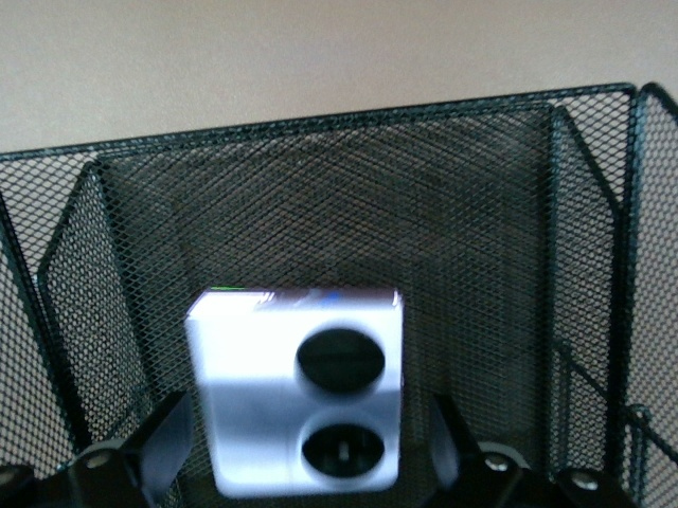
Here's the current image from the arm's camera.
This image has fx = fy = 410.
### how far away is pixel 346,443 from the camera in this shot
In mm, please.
157 mm

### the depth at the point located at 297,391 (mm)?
151 mm

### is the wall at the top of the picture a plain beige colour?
yes, plain beige

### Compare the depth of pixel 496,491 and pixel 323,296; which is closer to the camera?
Pixel 496,491

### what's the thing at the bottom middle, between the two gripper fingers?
a silvery block with two dark round holes

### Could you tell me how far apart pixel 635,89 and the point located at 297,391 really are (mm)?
163 mm

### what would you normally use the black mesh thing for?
holding or organizing small stuff

